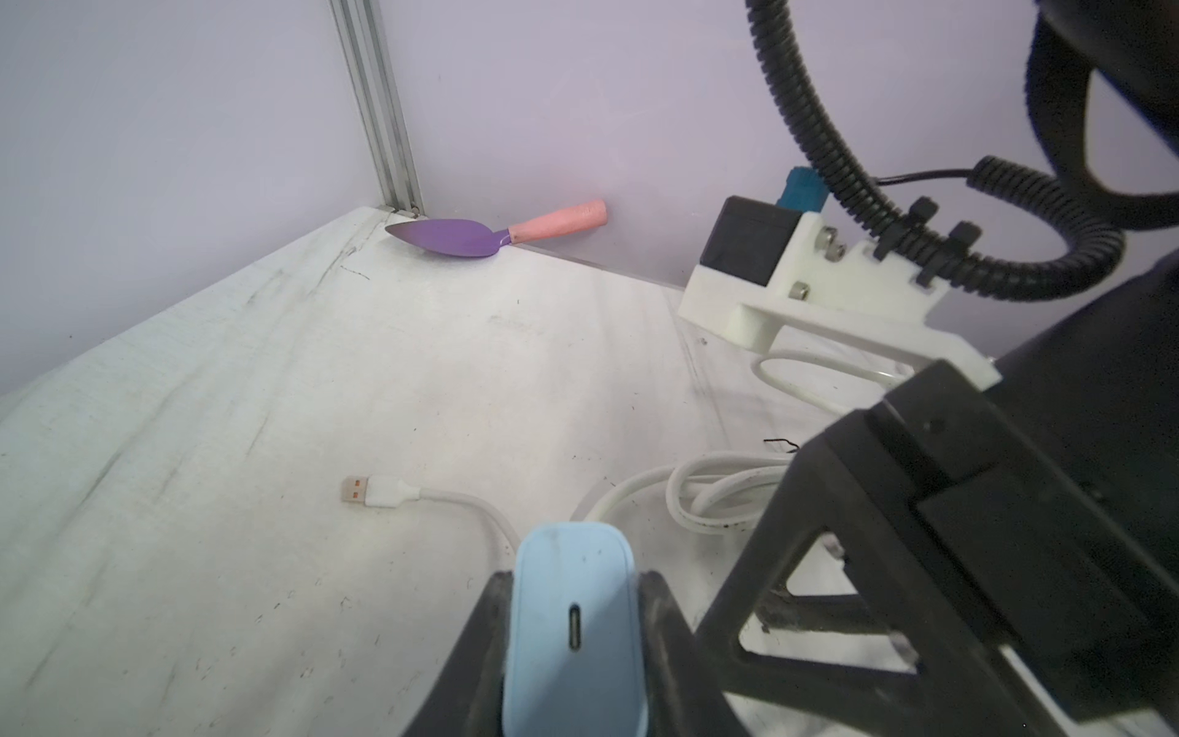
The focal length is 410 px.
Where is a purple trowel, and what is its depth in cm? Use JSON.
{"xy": [444, 236], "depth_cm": 41.2}
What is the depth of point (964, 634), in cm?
8.4
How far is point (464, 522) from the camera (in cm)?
21.9
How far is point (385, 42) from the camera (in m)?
0.438
